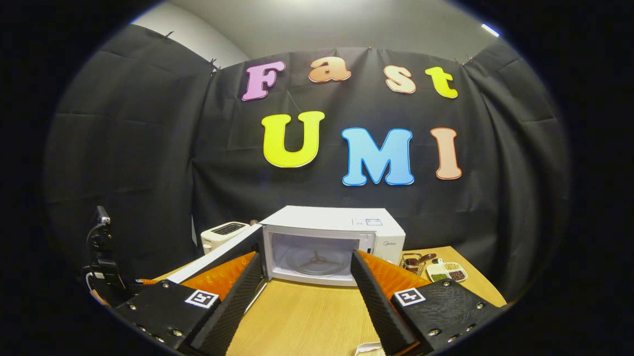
Input: Which sits closer to the camera, the spot at pixel (x=307, y=248) or the spot at pixel (x=211, y=152), in this frame?
Output: The nearer one is the spot at pixel (x=307, y=248).
Input: Give me the direct distance from the spot at pixel (x=429, y=292) to the spot at pixel (x=444, y=198).
Output: The distance is about 866 millimeters.
Input: I need the actual distance from the spot at pixel (x=391, y=282) to the spot at pixel (x=179, y=288), not the on-screen one.
Output: My estimate is 128 millimeters.
Input: From where the camera stands, is the spot at pixel (x=294, y=180) or the spot at pixel (x=391, y=282) closer?
Output: The spot at pixel (x=391, y=282) is in front.
Input: dist the spot at pixel (x=294, y=180) to the spot at pixel (x=307, y=248)?
Output: The distance is about 413 millimeters.
Input: Tell me which of the spot at pixel (x=429, y=292) and the spot at pixel (x=444, y=198) sits nearer to the lens.
Output: The spot at pixel (x=429, y=292) is nearer the lens.
